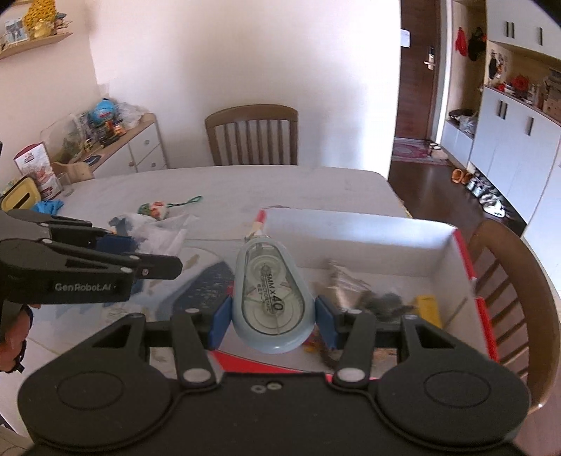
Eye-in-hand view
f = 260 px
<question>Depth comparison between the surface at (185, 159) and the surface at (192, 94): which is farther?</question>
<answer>surface at (185, 159)</answer>
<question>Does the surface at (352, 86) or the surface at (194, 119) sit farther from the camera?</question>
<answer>surface at (194, 119)</answer>
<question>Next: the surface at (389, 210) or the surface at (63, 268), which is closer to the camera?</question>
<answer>surface at (63, 268)</answer>
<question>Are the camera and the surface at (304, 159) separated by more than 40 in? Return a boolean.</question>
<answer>True</answer>
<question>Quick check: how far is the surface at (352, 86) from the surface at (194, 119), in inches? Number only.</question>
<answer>32.8</answer>
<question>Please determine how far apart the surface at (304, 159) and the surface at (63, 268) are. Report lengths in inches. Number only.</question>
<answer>54.3</answer>
